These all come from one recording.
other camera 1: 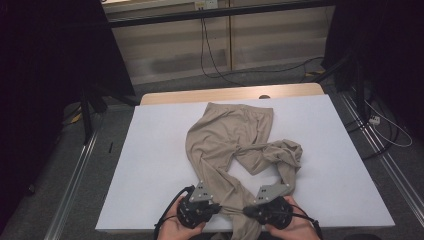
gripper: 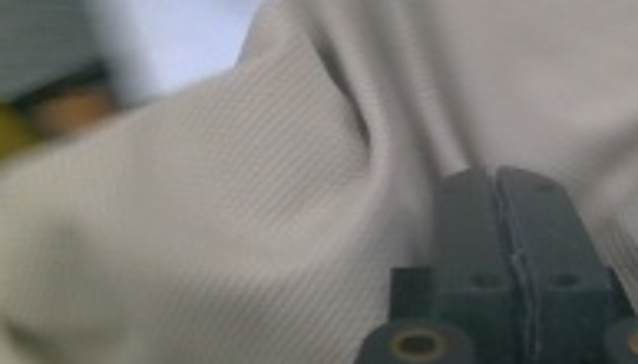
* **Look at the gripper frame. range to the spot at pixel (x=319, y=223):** 4.1 inches
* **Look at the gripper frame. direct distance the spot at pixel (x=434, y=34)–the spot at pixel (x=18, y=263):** 2.9 inches
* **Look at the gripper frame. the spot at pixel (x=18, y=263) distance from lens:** 4.4 inches
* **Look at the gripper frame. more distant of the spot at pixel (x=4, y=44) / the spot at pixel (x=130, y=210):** the spot at pixel (x=4, y=44)
